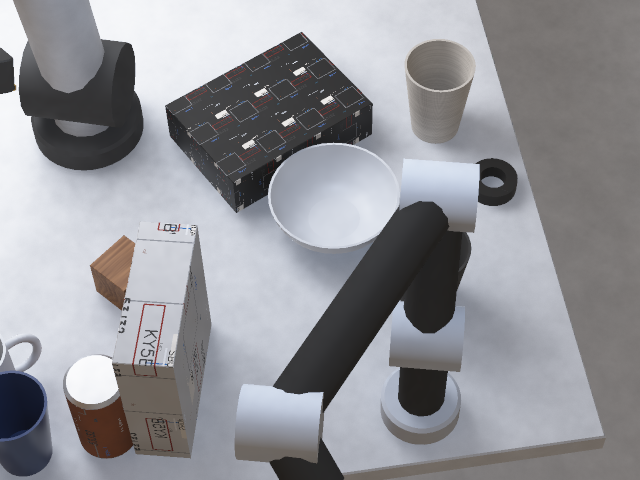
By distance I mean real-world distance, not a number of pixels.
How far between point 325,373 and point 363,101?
1.911 ft

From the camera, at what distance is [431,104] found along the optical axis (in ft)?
5.688

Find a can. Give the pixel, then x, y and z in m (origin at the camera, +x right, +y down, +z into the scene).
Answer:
(97, 406), at (-0.229, 0.172, 1.463)

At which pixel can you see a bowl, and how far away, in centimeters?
(333,197), 175.8 centimeters

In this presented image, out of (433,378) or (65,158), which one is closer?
(433,378)

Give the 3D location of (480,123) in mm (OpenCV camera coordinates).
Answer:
(207, -150, 1828)

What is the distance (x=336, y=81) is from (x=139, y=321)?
0.502m

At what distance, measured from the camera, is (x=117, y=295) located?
164.5 cm

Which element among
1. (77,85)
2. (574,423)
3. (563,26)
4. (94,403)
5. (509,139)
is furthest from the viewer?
(563,26)

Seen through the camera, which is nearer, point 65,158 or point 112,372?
point 112,372

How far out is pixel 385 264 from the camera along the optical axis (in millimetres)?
1312

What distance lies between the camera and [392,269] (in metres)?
1.312

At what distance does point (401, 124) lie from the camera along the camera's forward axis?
71.99 inches

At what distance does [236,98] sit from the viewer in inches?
69.89

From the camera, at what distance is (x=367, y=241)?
1660 mm

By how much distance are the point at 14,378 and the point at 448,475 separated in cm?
89.6

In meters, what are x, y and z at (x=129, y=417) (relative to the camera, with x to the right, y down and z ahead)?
(-0.200, 0.187, 1.492)

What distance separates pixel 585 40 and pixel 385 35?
0.910 metres

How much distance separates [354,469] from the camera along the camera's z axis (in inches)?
61.04
